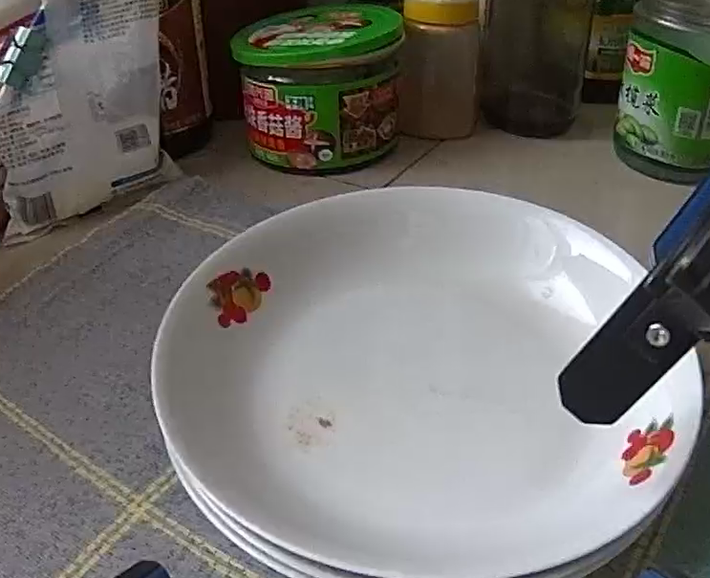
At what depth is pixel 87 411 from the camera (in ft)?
0.882

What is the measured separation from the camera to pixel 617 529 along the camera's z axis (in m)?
0.165

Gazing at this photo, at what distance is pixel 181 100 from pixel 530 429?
0.305 m

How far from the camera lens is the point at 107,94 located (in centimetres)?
37.2

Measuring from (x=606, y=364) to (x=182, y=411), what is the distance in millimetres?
128

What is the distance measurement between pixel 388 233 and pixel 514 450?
4.21 inches

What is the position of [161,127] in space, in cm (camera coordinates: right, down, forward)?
(-12.0, -10.3, 42.8)

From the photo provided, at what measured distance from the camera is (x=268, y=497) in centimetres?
20.5

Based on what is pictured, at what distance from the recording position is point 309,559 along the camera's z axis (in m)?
0.168

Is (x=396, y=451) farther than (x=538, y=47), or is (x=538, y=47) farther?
(x=538, y=47)

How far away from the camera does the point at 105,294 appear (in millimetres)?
332

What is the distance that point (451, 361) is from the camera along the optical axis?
0.259 meters

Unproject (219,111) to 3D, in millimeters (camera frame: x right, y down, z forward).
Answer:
(-95, -126, 483)

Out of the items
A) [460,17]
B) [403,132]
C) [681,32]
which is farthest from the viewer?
[403,132]

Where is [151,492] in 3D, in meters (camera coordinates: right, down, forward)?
(-0.072, 0.069, 0.236)

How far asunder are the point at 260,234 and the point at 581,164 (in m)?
0.242

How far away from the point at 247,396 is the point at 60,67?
0.765 feet

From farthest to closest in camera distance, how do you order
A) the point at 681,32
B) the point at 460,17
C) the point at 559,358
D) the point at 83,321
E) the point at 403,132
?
1. the point at 403,132
2. the point at 460,17
3. the point at 681,32
4. the point at 83,321
5. the point at 559,358

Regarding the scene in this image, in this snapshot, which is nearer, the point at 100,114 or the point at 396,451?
the point at 396,451

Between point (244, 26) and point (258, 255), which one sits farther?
point (244, 26)

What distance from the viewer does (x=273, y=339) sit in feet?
0.863

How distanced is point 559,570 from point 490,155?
0.318 metres

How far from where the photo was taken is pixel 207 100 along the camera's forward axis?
1.469 feet
